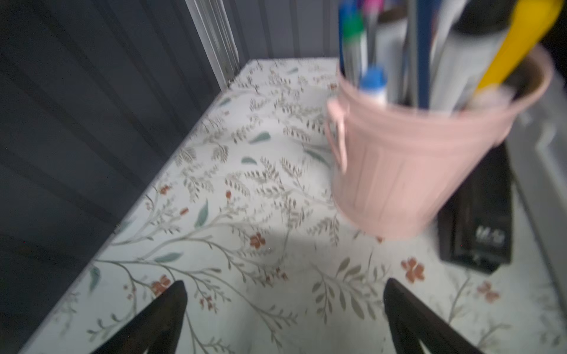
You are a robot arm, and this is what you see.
Q1. Should the TCP slide left or right to align with the pink pen cup seen at (x=406, y=154)?
A1. Right.

Q2. From the gripper's perspective, how far above or below its aim is the pink pen cup seen at (x=406, y=154)?
A2. Up 0.053 m.

Q3. So how far away from us is the pink pen cup seen at (x=406, y=154) in this picture?
A3. About 0.098 m.

